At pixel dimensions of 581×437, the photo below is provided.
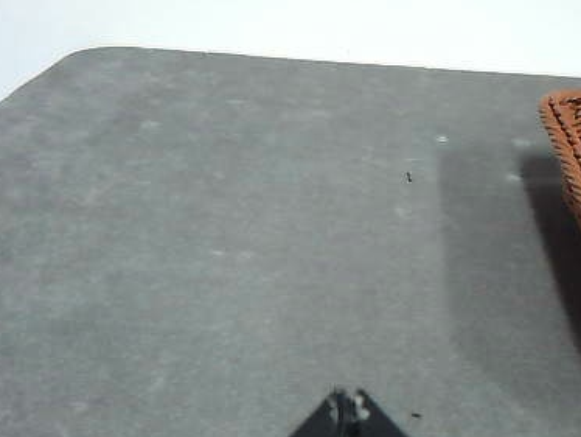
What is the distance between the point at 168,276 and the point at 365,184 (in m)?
0.169

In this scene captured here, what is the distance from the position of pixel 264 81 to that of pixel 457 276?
36.2cm

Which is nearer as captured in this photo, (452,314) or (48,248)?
(452,314)

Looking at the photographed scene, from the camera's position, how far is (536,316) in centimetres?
35.9

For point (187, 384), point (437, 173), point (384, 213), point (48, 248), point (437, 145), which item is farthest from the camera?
point (437, 145)

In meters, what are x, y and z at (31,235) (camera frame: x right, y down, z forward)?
(-0.149, 0.011, 0.425)

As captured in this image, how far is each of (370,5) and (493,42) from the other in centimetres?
13.1

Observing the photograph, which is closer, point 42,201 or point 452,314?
point 452,314

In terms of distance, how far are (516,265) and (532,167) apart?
14.9 cm

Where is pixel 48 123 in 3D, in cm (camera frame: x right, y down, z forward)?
(-18.9, -7.3, 58.2)

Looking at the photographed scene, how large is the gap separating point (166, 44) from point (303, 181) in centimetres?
33.2

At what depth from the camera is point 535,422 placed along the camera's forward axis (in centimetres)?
29.1

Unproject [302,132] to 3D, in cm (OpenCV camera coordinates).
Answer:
(1.0, -6.9, 57.6)

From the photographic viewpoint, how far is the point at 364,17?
2.387 feet

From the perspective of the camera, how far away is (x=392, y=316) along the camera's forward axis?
0.358 metres

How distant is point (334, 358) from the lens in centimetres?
32.8

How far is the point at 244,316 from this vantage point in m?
0.357

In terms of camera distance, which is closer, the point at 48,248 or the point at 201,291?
the point at 201,291

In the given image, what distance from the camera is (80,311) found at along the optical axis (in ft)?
1.179

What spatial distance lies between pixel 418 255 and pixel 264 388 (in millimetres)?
143

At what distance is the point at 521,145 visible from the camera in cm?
56.4

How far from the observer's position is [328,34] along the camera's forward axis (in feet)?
2.424

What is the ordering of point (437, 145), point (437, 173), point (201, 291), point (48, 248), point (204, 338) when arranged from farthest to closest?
point (437, 145) > point (437, 173) > point (48, 248) > point (201, 291) > point (204, 338)
